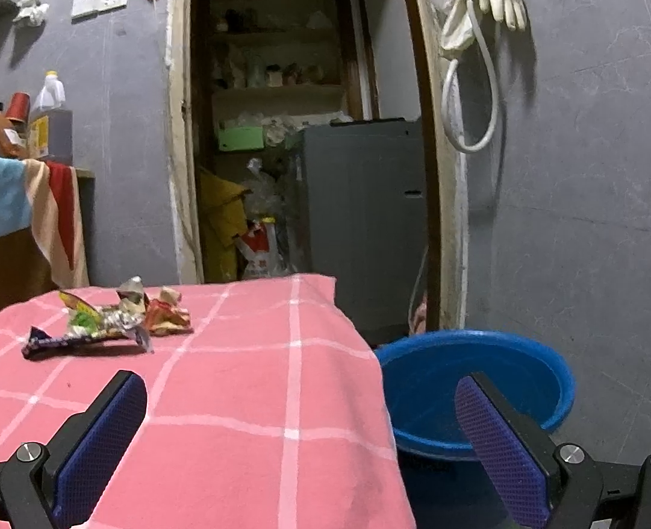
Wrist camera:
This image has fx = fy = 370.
**Question:** Does the camera see pixel column 238, row 47 at a greater distance than the blue bucket @ column 530, row 364?
**Answer:** yes

**Question:** Does the gap between the lens and pixel column 450, row 184 exceed 2000 mm?
**Answer:** no

**Question:** What distance is pixel column 574, row 223 from the camera at in millimeters? A rough figure will do.
**Answer:** 656

**Question:** Estimate how far from the lens pixel column 146, row 339 is. Measure in millimeters. A rough figure will do.
**Answer:** 315

**Question:** What's the z-distance of pixel column 238, row 243 from the camera in millimeters? A rough figure will do.
**Answer:** 1802

